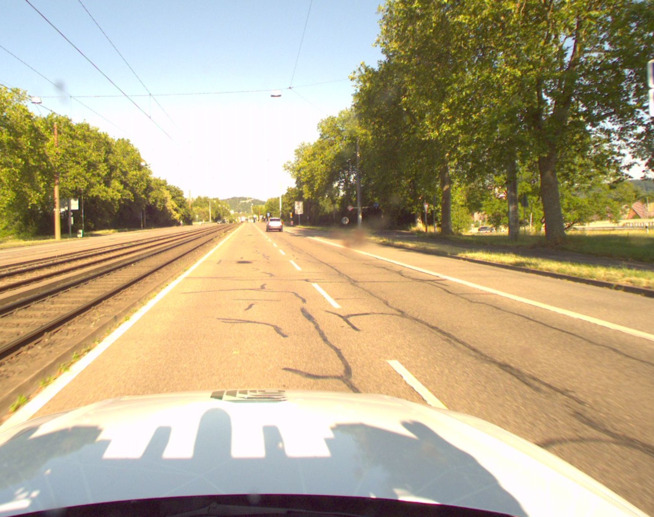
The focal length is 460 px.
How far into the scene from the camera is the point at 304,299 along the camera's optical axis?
877cm

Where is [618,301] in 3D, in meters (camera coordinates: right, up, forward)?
(4.94, -0.68, 9.26)

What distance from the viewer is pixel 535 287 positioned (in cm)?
1081

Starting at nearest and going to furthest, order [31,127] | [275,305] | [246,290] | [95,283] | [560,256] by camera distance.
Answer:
1. [275,305]
2. [246,290]
3. [95,283]
4. [560,256]
5. [31,127]

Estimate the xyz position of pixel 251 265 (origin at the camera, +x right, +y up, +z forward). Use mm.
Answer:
(-2602, -217, 14936)

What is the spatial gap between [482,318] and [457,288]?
3.14 meters

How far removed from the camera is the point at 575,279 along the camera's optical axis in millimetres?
12046

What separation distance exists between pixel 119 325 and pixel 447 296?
6083 mm

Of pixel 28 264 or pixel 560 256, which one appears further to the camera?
pixel 560 256

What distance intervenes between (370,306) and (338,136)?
222ft

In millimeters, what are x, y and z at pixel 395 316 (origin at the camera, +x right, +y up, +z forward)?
(970, -860, 7538)

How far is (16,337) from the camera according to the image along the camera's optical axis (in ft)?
19.7

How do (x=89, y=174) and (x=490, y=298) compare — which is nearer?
(x=490, y=298)

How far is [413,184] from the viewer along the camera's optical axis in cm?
5083

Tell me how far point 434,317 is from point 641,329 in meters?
2.53

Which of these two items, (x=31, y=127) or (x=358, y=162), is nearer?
(x=31, y=127)

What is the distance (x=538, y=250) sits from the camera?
20.2 m

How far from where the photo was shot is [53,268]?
50.9 feet

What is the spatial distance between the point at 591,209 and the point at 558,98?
229 ft

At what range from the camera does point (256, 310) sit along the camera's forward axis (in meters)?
7.67

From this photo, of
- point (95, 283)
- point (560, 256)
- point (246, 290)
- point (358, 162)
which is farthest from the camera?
point (358, 162)

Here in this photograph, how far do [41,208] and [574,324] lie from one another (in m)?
69.0

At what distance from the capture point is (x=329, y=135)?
71213 mm
